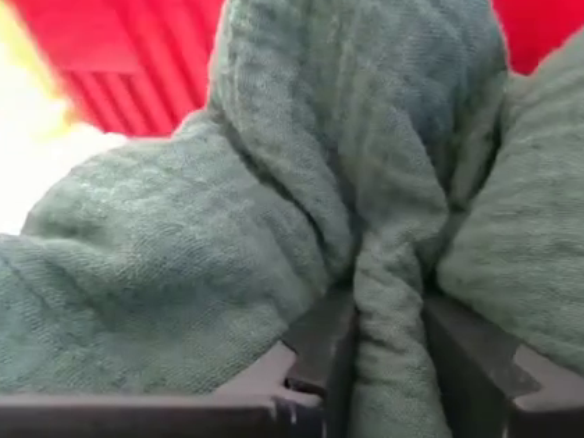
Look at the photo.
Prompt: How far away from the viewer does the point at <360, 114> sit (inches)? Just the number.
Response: 3.8

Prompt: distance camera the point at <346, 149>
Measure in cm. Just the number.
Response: 10.0

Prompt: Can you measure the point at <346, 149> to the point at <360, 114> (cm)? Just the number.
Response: 0.8

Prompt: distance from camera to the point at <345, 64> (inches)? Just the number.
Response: 3.8

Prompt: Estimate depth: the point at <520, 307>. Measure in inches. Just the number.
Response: 2.9

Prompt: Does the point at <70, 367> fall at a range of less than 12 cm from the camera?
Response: yes

